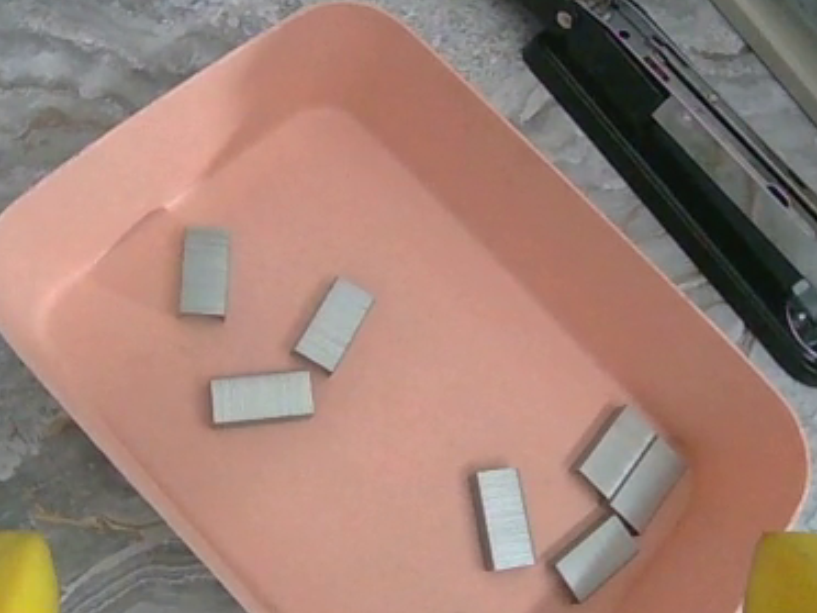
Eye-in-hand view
Q: To get the loose staples at (260, 394) sliding toward the stapler at (644, 126), which side of it do I hit, right or left, camera view?
A: left
Q: If we want the stapler at (644, 126) and the loose staples at (260, 394) less likely to touch, which way should the loose staples at (260, 394) be nudged sideways in the picture, right or left?
A: left
Q: Which way should the salmon tray at (91, 280) slide to get farther from the centre of the photo, right or left?
A: left
